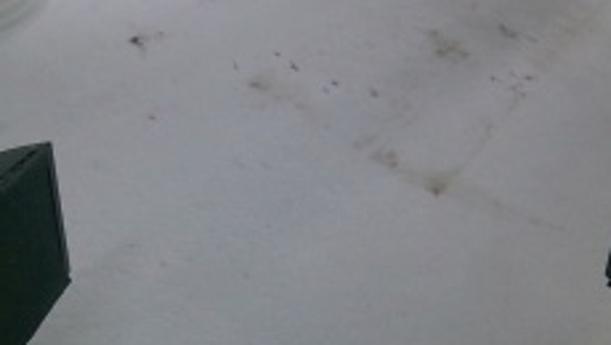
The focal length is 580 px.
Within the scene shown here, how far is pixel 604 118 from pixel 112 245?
0.546ft

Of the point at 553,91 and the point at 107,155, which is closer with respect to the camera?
the point at 107,155

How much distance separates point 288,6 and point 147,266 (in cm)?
13.3

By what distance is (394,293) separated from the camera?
0.145m

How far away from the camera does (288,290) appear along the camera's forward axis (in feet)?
0.468

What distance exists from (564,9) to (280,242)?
0.592 ft

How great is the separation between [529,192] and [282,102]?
82mm

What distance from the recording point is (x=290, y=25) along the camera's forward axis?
22.5 centimetres

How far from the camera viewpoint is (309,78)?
0.665 ft

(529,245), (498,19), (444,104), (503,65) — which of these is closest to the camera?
(529,245)

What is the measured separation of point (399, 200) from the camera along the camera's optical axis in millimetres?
166

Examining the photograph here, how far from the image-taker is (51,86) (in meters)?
0.188

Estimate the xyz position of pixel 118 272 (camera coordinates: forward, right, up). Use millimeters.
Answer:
(141, -46, -25)

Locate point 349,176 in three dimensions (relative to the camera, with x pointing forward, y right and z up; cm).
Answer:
(17.1, 1.3, -0.1)

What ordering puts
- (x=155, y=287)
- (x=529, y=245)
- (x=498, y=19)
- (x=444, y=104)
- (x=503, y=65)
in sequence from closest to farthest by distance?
(x=155, y=287) → (x=529, y=245) → (x=444, y=104) → (x=503, y=65) → (x=498, y=19)

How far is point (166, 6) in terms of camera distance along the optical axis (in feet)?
0.745

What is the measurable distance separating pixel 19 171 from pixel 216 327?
6.5 centimetres

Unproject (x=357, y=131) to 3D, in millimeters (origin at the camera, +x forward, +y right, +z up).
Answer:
(185, 16, 13)

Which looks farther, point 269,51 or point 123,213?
point 269,51

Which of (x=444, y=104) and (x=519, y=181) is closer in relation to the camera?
(x=519, y=181)

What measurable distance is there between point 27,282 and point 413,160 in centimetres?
12.2

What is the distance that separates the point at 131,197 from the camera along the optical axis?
0.517ft

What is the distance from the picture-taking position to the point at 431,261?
0.501 feet
